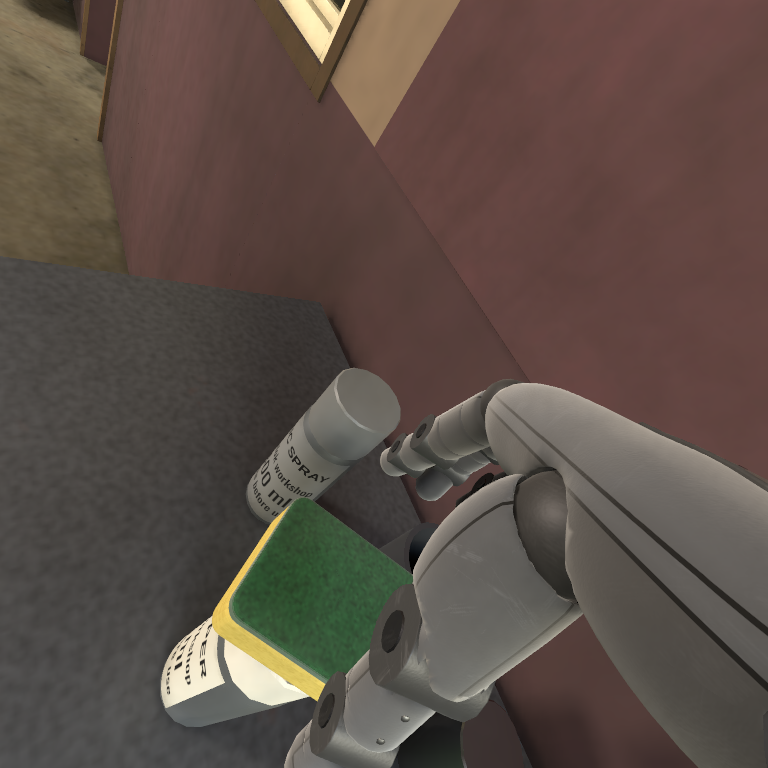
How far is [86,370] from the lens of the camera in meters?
0.427

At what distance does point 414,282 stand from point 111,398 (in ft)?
1.302

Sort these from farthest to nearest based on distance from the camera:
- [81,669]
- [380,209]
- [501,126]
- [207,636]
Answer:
[380,209]
[501,126]
[81,669]
[207,636]

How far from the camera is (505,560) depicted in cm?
7.9

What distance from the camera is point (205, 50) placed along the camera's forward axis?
1.155 metres

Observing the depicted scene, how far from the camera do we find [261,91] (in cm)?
92.0

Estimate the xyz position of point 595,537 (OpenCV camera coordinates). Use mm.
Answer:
(34, 24, 66)

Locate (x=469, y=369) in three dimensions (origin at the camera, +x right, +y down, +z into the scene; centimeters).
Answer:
(10.8, -1.8, 52.7)

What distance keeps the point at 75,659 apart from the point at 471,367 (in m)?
0.458

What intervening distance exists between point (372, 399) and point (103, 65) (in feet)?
11.957

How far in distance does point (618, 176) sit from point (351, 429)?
1.139 feet

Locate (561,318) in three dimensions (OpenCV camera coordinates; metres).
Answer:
(0.186, -0.069, 0.436)

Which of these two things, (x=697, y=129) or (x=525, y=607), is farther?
(x=697, y=129)

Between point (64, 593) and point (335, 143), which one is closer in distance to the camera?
point (64, 593)

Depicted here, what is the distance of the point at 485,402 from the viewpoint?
136mm

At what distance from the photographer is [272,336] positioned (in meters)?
0.610

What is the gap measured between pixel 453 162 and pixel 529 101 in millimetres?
108

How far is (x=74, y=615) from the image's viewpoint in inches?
12.36

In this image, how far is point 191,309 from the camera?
553 millimetres

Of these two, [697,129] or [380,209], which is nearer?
[697,129]

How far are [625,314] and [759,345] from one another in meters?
0.101

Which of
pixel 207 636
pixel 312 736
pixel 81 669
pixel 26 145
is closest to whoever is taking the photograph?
pixel 312 736

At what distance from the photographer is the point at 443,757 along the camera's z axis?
339mm
